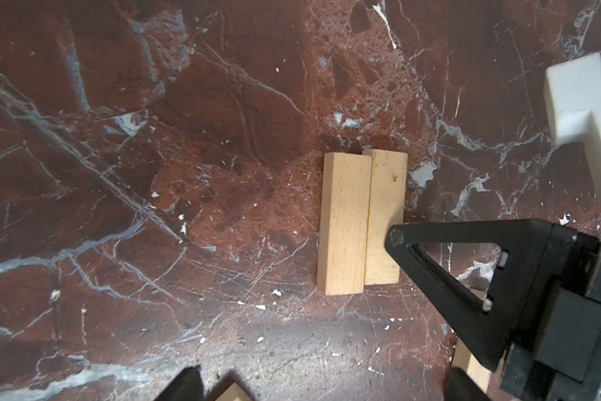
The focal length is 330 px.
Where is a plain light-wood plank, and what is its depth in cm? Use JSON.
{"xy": [346, 176], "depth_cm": 18.3}
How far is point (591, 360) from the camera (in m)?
0.111
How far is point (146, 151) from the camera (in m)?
0.157
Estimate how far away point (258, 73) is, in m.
0.175
